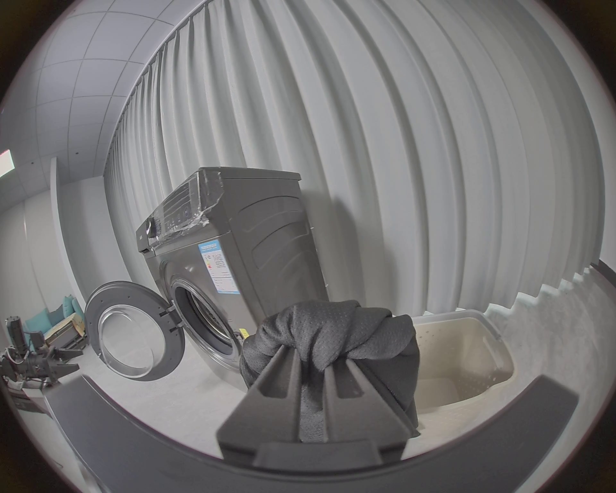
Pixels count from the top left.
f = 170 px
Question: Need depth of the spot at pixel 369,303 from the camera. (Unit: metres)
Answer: Around 0.813 metres

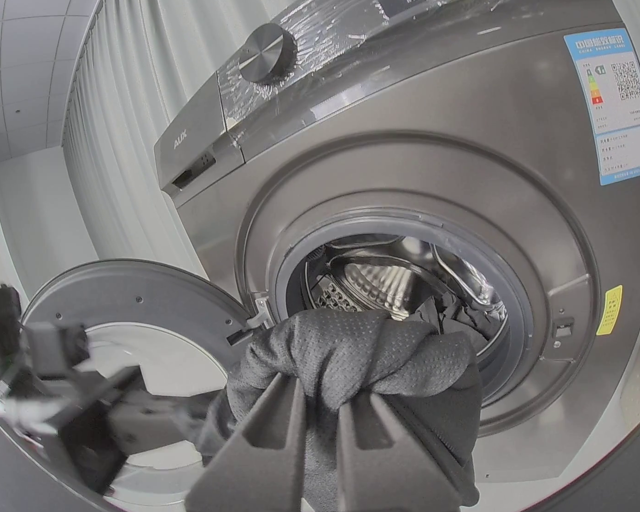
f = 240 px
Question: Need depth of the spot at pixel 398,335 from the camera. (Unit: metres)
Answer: Around 0.065 metres

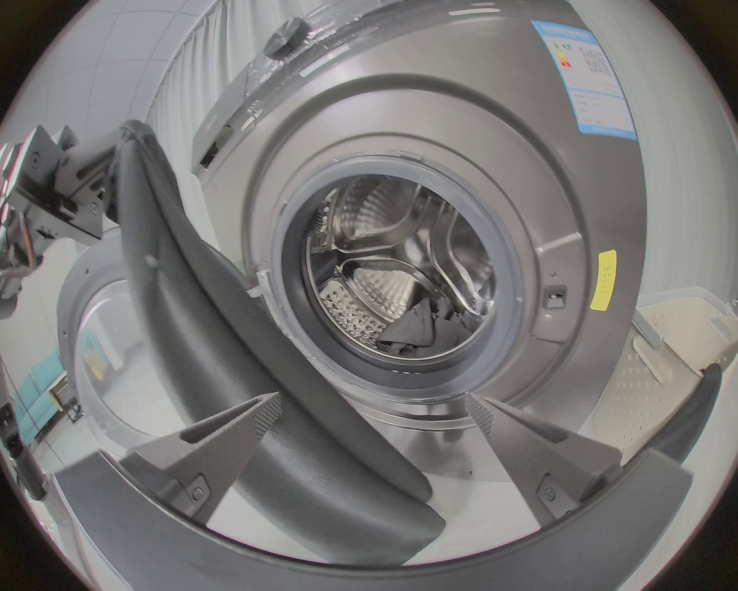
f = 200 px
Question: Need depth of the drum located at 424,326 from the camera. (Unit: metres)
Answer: Around 0.418 metres

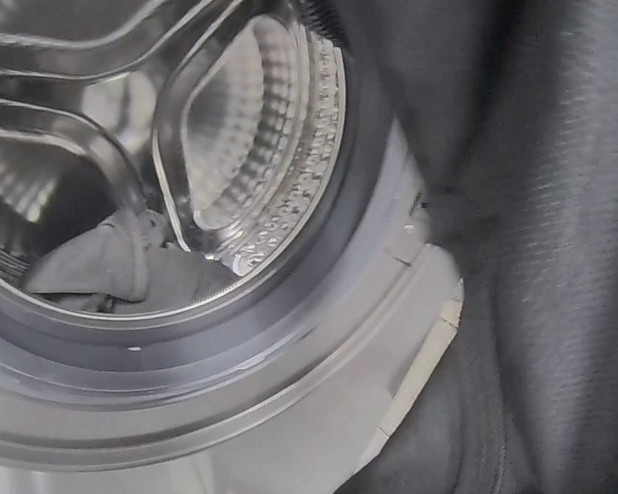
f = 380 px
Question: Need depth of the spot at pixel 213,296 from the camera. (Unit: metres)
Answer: Around 0.340 metres

